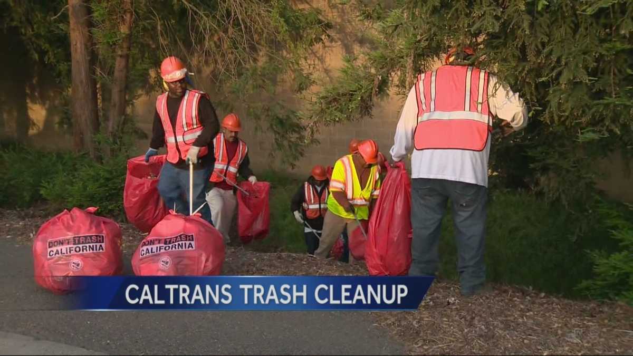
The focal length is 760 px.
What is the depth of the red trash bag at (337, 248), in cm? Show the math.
Edge pixels: (342, 236), (335, 259)
Physical size ≈ 25.3 cm
Size in pixels = √((342 − 335)² + (259 − 236)²) = 24 px
Distance = focal length × physical size ÷ size in pixels = 760 × 25.3 ÷ 24 = 801.2 cm
